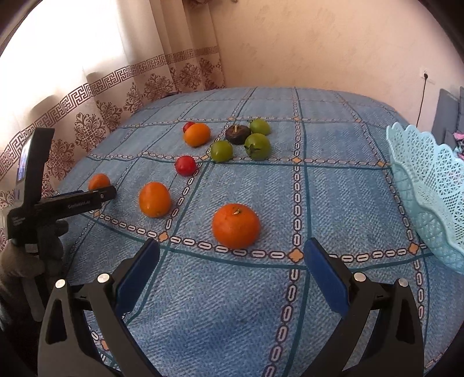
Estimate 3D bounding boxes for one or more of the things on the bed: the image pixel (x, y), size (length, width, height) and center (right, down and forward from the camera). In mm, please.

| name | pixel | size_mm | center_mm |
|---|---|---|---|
| orange tomato | [235, 226] | [34, 31, 29] | [4, 34, 140] |

